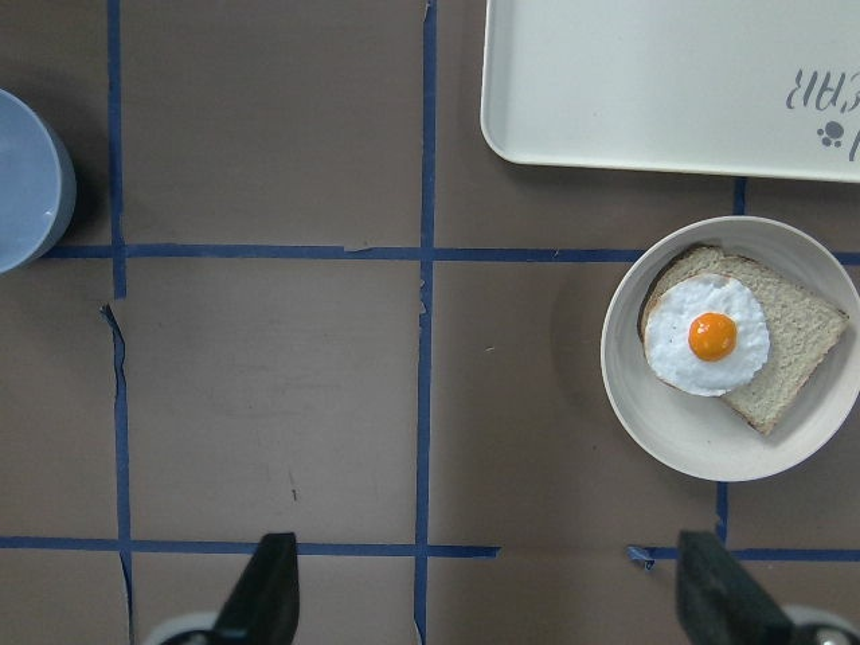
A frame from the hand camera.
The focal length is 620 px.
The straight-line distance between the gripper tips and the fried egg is 35cm.
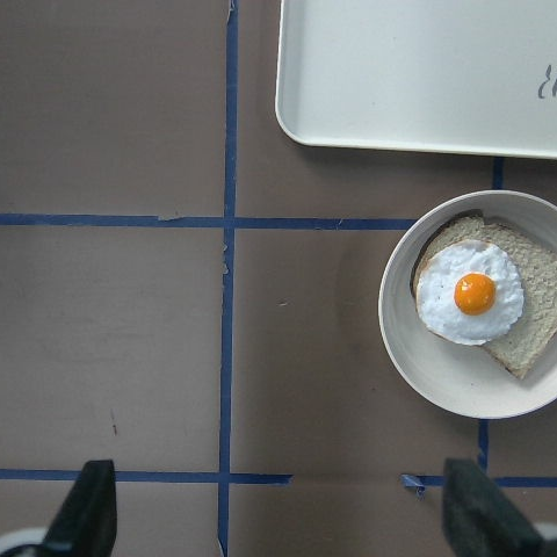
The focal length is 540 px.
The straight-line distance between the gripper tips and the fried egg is 35cm.
